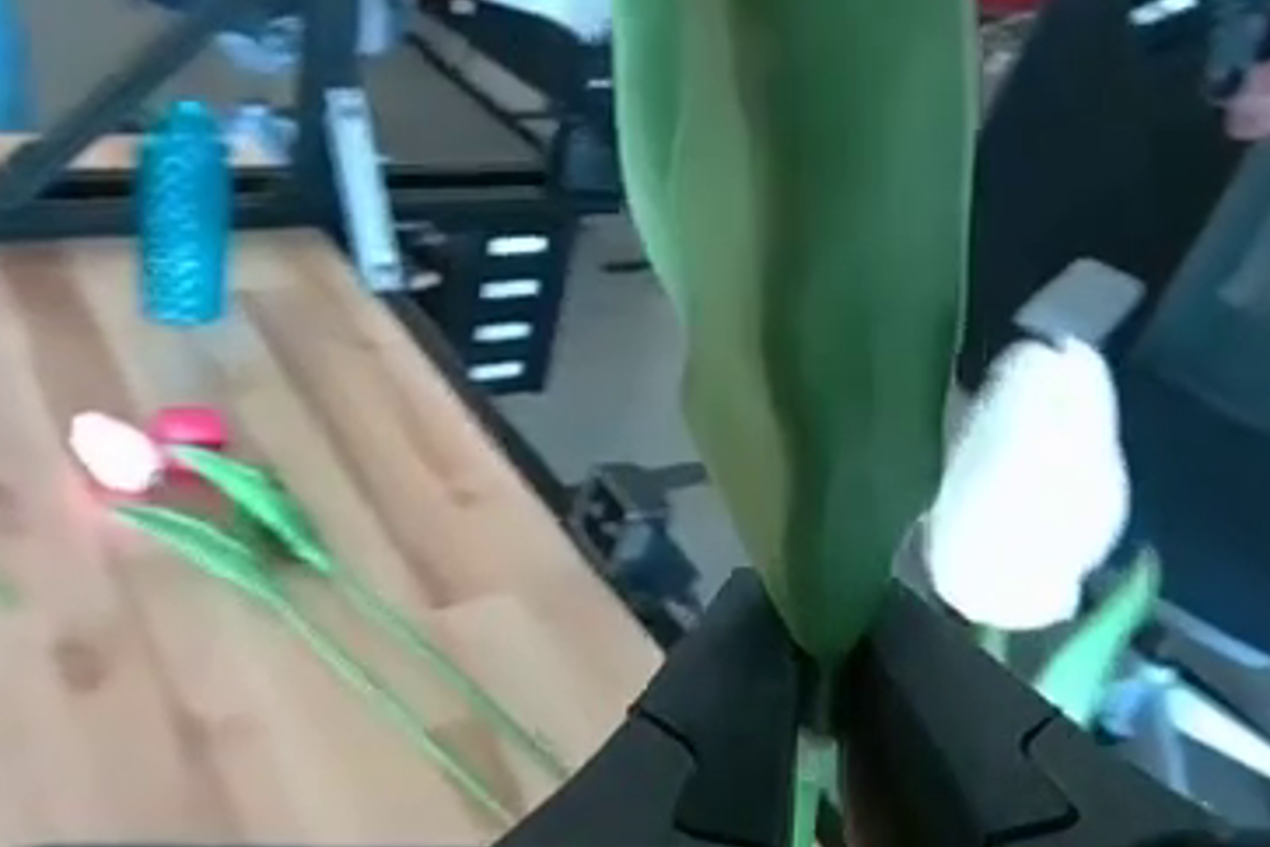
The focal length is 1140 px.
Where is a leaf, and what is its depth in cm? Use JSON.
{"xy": [792, 15], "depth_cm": 7.8}
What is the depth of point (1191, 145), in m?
2.105
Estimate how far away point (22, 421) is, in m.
0.609
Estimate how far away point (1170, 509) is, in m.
1.454
